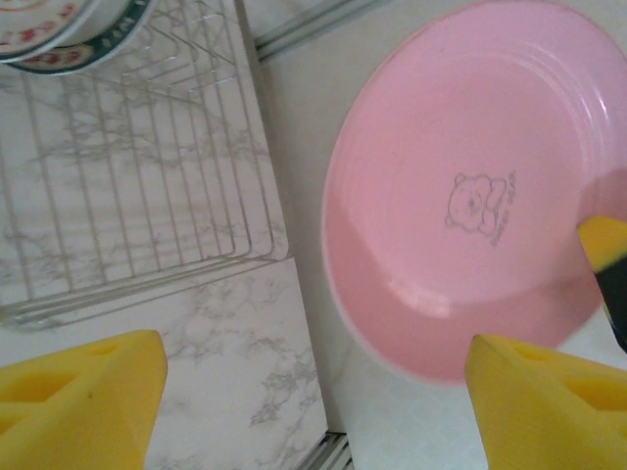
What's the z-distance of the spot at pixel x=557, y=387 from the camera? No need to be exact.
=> 7 centimetres.
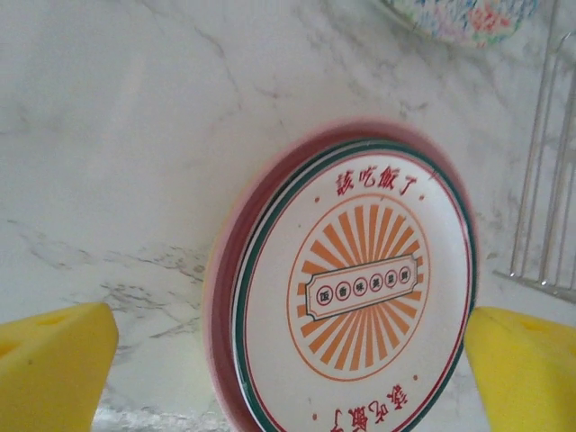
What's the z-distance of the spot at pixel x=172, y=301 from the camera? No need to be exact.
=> 18 centimetres.
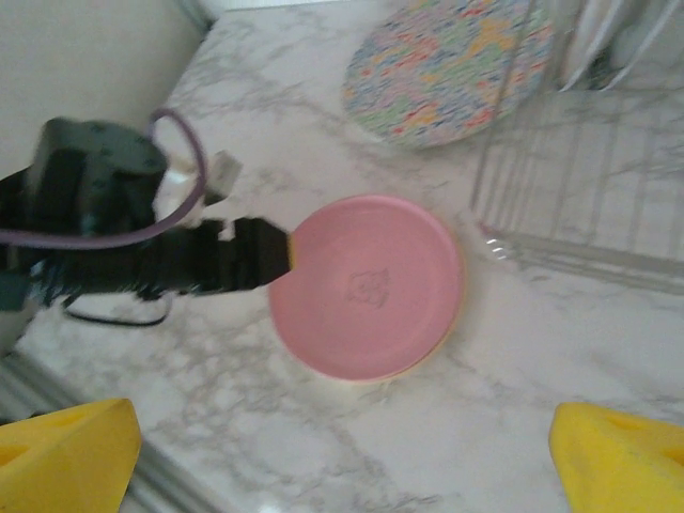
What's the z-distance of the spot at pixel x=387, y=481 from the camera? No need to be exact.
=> 37 centimetres.
